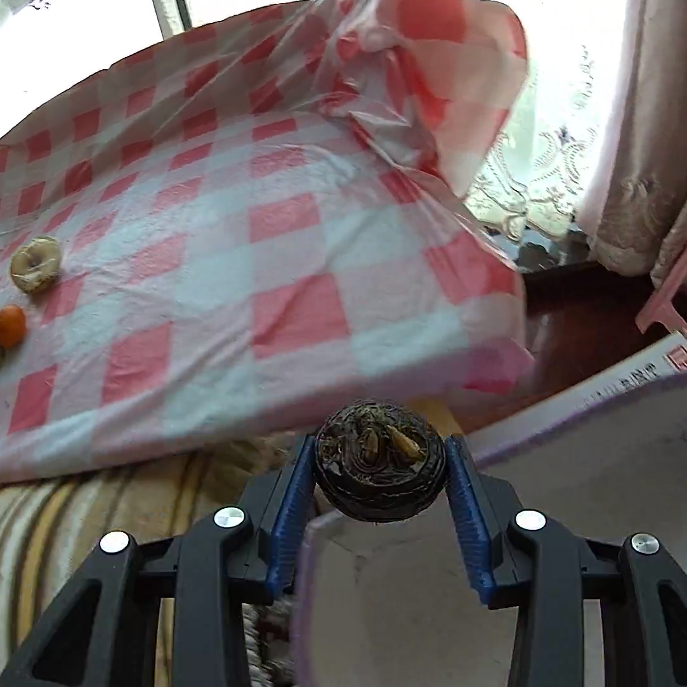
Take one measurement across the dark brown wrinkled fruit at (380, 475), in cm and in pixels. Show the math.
Actual size: about 3.5 cm
Edges: (380, 403), (380, 523)
Size in pixels = 523 - 403 = 120 px
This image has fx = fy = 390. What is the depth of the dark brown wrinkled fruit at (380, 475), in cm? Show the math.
Depth = focal length * actual size / size in pixels = 390 * 3.5 / 120 = 11.4 cm
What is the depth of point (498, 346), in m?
0.20
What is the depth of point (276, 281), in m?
0.24
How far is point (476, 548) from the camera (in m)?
0.07
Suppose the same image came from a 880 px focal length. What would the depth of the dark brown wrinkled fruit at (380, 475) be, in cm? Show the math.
Depth = focal length * actual size / size in pixels = 880 * 3.5 / 120 = 25.7 cm
